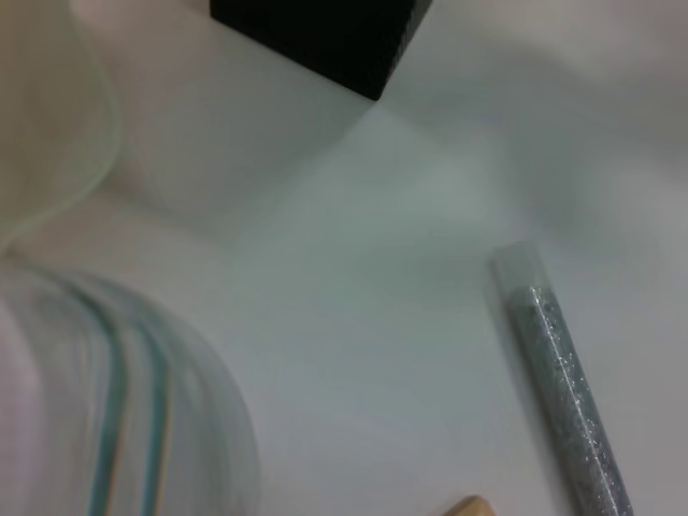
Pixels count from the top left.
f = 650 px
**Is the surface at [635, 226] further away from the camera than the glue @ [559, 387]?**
yes

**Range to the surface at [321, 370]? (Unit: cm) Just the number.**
20.4

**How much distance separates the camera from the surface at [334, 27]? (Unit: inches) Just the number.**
8.6

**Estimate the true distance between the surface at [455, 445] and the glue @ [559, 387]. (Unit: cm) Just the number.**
3.8

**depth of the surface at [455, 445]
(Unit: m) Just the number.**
0.202

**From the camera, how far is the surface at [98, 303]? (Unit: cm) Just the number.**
19.9

